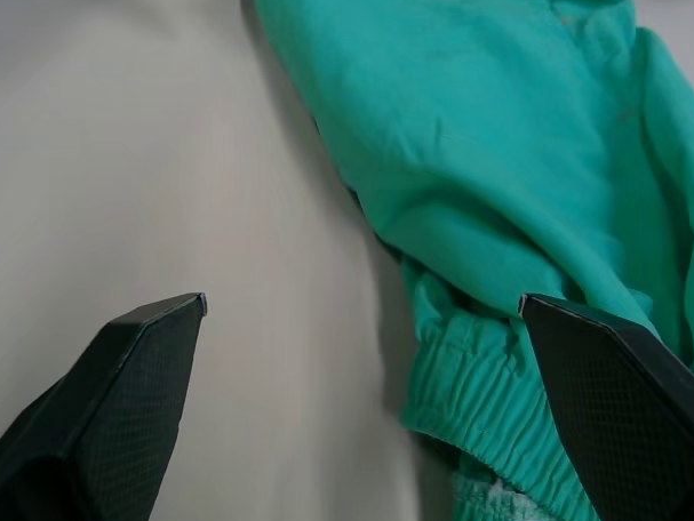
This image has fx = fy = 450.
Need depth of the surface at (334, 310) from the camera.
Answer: 15.9 cm
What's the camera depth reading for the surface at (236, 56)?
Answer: 23.8 cm
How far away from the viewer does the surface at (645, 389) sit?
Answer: 6.2 cm
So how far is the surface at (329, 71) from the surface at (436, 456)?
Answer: 15.9 cm
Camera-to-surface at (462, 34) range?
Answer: 26.1 cm
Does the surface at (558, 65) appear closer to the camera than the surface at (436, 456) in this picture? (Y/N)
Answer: N
